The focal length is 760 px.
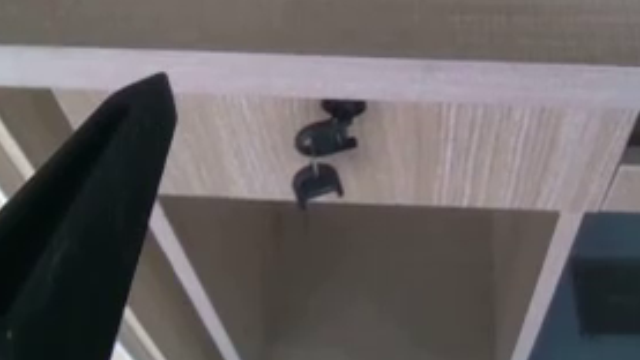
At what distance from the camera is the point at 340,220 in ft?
3.04

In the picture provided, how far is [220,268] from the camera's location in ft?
2.19

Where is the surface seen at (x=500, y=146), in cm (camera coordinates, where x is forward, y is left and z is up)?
(38.9, -9.6, 1.7)

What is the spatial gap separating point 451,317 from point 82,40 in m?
0.61

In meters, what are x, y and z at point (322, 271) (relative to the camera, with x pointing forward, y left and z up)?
(0.894, -0.009, -0.107)

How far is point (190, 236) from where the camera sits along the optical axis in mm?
574

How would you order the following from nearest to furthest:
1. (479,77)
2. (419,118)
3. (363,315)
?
(479,77)
(419,118)
(363,315)

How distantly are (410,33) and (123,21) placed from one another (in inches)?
5.02

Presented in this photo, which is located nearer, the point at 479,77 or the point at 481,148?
the point at 479,77

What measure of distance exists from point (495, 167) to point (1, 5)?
10.10 inches

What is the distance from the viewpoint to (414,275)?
2.891ft

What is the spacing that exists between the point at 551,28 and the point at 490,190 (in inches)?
4.91

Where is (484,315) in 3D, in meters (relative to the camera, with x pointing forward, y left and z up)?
(0.850, -0.190, -0.154)

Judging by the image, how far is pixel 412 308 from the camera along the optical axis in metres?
0.86

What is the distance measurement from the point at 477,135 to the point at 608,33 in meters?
0.09

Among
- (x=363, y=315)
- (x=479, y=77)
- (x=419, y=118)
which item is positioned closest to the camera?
(x=479, y=77)

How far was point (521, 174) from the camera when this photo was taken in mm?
408

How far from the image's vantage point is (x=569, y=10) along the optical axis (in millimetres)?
329

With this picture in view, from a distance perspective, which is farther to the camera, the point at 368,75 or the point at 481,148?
the point at 481,148

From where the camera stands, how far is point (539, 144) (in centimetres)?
38.4

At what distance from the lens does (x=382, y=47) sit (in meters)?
0.32

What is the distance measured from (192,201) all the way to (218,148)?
0.17m

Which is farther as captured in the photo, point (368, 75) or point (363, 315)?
point (363, 315)
